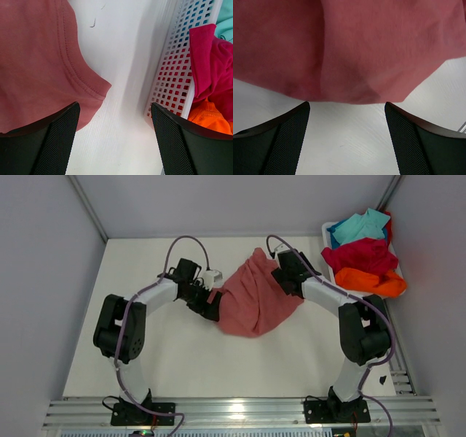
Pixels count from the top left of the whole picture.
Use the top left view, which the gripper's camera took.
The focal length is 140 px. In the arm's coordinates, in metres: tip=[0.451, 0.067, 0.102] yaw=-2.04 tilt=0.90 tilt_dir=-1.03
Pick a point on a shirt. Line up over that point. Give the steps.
Shirt: pixel (36, 54)
Going straight down, the gripper lands at: (86, 92)
Offset right in the image ≈ -0.062 m
Offset up in the image ≈ 0.052 m
Image right, in the arm's axes = (cos(yaw), sin(yaw)) = (cos(-2.04), sin(-2.04)) = (-0.452, -0.892)
Image up, in the arm's axes = (-sin(yaw), cos(yaw)) = (0.892, -0.452)
Move = offset right × image right + offset up × image up = -0.062 × (-0.452, -0.892) + 0.052 × (0.892, -0.452) = (0.074, 0.032) m
New position = tip + move = (0.451, 0.067) + (0.074, 0.032) = (0.525, 0.099) m
Distance to move = √(0.074² + 0.032²) = 0.081 m
Lined up before moving (within 0.02 m)? 0.081 ≥ 0.02, so no
